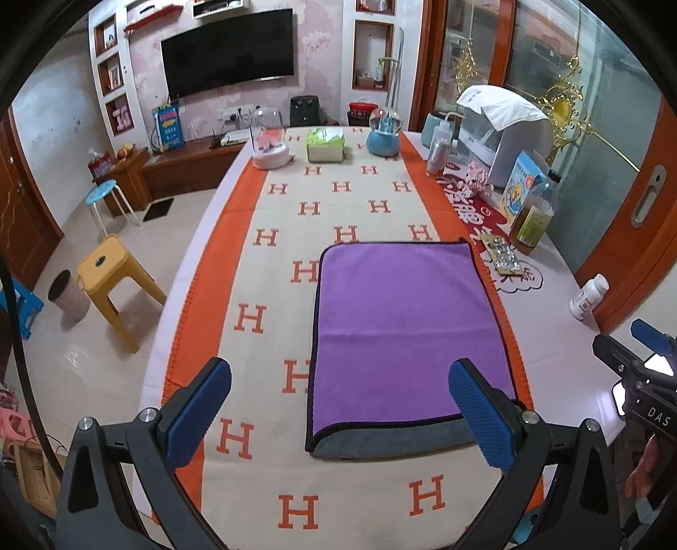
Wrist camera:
Is a tissue box visible?
Answer: yes
Do you see a purple towel anywhere?
Answer: yes
how far is the H-patterned tablecloth seen at (271, 262) from the point at (421, 184) in real life
(in cm)
Answer: Best guess: 44 cm.
